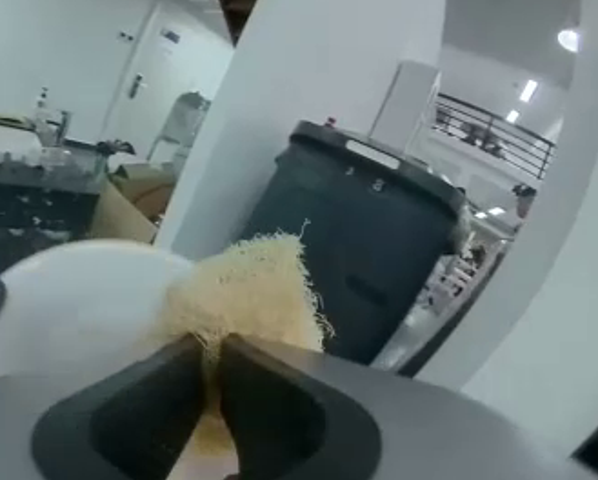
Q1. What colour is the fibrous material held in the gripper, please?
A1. Pale yellow or beige

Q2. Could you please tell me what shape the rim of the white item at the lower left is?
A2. Its visible rim is curved, like part of a circle or oval.

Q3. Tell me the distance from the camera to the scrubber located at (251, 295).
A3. 11.0 centimeters.

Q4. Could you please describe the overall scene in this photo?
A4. A dark gripper is holding a rough, fibrous piece of material beside a white round-edged item. Behind it stands a large dark bin against a white pillar or wall. The indoor space beyond has a door on the left, with a railing and ceiling lights on the right.

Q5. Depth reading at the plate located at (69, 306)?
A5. 9.2 centimeters.

